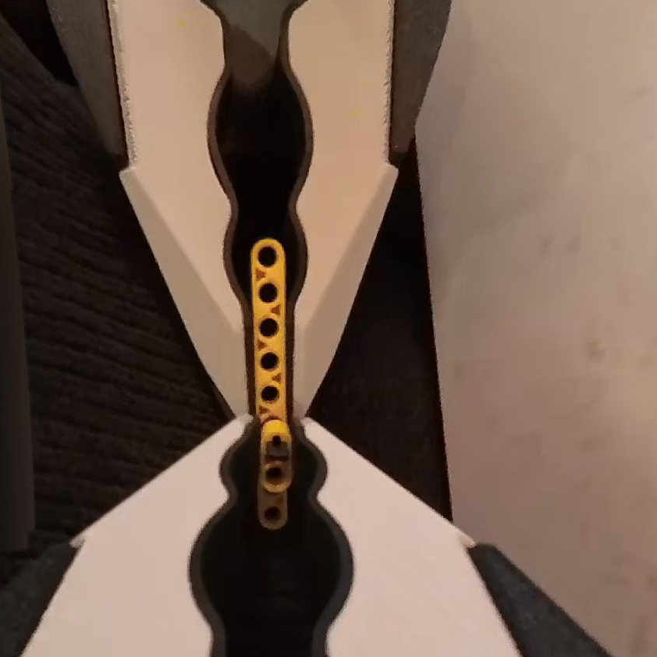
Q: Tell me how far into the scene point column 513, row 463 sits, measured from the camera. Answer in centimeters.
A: 16.3 cm
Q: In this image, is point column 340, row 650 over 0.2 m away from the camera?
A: No
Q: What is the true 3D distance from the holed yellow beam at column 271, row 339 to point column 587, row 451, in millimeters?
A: 83 mm
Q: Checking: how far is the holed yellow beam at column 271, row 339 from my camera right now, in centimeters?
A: 15.1 cm
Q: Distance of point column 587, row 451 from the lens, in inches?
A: 6.2 in
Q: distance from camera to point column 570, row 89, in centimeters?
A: 20.9 cm
